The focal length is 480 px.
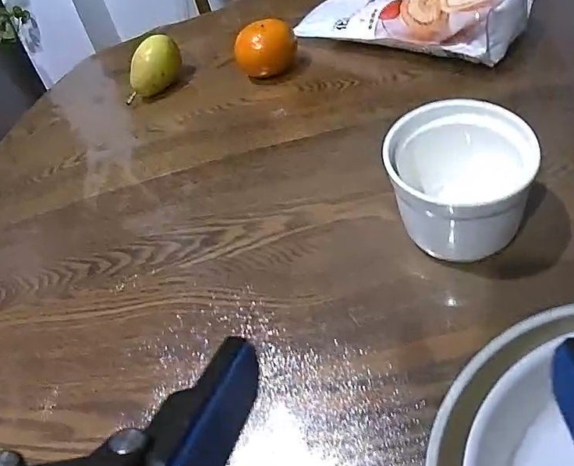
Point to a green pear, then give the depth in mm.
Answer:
[154, 64], 461 mm

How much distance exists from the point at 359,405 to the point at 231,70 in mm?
371

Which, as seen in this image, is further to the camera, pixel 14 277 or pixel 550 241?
pixel 14 277

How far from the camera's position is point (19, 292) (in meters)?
0.368

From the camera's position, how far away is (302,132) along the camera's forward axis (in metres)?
0.382

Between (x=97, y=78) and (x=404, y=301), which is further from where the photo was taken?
(x=97, y=78)

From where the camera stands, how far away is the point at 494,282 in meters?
0.252

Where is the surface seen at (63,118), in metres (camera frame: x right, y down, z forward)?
(-0.285, -0.134, 0.538)

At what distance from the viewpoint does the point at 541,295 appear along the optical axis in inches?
9.35

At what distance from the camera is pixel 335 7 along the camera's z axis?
0.483 m

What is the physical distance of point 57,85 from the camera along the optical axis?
2.025 ft

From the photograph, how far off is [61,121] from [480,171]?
0.494 metres

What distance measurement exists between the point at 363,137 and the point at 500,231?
0.496ft

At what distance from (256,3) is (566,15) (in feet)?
1.281

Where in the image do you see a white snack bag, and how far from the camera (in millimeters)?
(426, 15), 372 millimeters

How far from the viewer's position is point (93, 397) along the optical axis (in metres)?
0.283

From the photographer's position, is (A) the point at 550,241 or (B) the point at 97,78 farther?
(B) the point at 97,78

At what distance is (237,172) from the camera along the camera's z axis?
373 millimetres

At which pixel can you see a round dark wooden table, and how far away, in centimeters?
[113,256], 35.6 centimeters

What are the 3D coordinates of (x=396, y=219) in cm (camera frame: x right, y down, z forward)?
(7.0, -0.9, 30.1)
